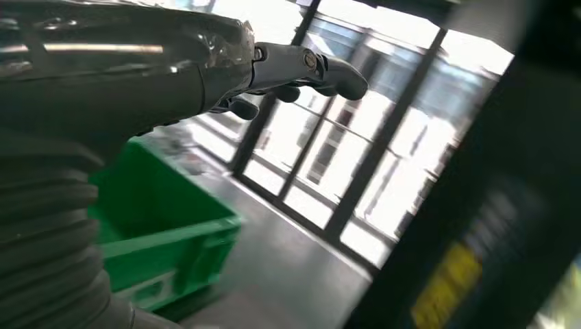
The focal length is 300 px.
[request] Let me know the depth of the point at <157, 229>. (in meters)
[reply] 0.444 m
